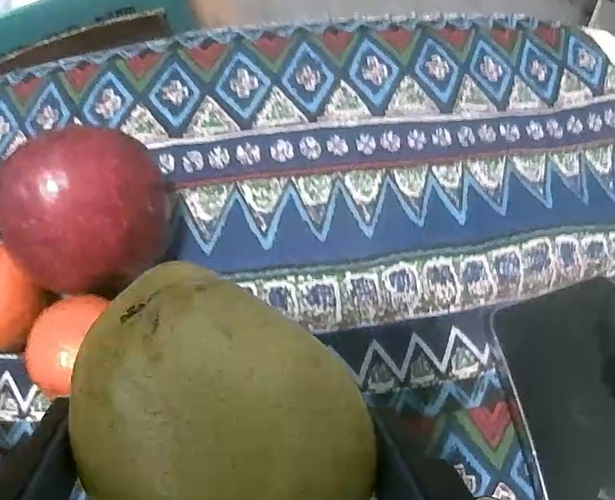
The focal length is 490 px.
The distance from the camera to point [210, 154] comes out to 23.5cm.
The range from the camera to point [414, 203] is 23.2cm.
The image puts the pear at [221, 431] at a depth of 7.5cm.
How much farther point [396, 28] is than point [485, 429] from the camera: 8.1cm.
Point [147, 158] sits 17.6cm from the camera.
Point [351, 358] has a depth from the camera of 19.5cm.
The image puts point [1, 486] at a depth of 6.7cm.
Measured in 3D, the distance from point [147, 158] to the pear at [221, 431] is 12.8cm.
